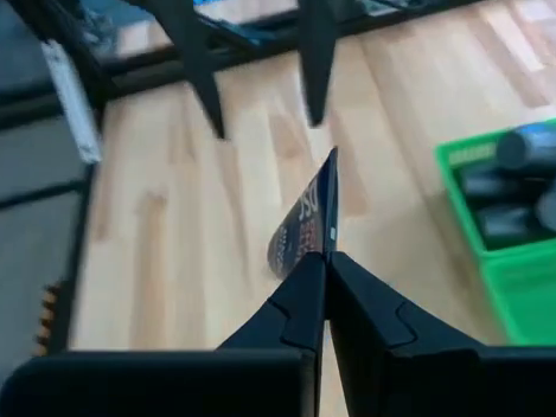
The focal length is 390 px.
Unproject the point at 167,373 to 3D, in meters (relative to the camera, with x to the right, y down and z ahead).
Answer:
(-0.010, 0.015, 0.035)

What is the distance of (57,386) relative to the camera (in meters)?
0.036

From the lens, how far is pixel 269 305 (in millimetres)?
74

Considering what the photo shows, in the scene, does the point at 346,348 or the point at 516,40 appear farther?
the point at 516,40

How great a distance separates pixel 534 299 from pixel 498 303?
0.071 m

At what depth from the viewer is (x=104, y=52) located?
0.582 metres

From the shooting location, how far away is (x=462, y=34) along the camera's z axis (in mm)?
488

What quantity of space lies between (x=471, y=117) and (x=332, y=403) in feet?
1.073

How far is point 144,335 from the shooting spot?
1.223 feet

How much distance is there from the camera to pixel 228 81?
1.775ft

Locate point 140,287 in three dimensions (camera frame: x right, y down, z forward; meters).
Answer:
(-0.140, 0.080, 0.401)

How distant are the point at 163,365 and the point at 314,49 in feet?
0.413

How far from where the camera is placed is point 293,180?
42.8cm

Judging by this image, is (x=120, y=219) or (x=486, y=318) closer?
(x=486, y=318)

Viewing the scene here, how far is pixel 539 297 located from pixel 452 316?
72 millimetres

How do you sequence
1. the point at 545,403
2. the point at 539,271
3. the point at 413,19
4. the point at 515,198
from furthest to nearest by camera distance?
the point at 413,19 → the point at 515,198 → the point at 539,271 → the point at 545,403

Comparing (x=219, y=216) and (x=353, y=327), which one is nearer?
(x=353, y=327)

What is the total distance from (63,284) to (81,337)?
0.226 feet

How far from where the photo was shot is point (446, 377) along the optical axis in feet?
0.135

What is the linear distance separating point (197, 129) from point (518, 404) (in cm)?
50.0

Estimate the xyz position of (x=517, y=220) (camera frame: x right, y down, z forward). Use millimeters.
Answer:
(194, 10, 303)

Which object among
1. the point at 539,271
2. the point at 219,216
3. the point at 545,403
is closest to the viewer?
the point at 545,403

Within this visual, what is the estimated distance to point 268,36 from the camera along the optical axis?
0.536 m
